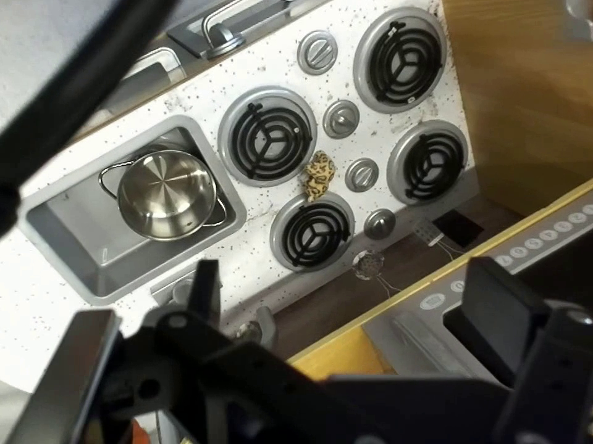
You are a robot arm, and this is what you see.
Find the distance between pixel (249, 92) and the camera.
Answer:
22.1 in
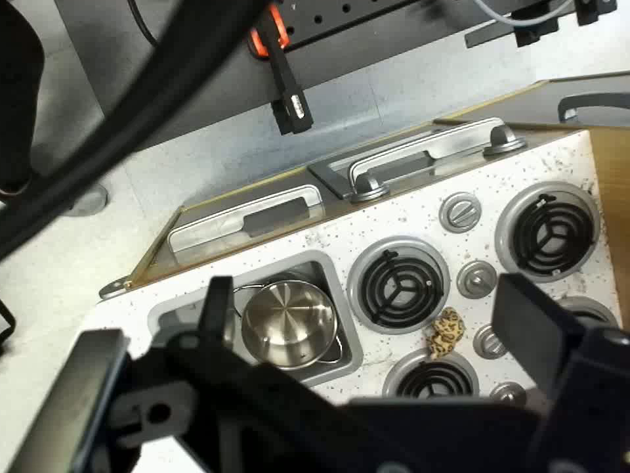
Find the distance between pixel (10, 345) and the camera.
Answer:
49.1 in
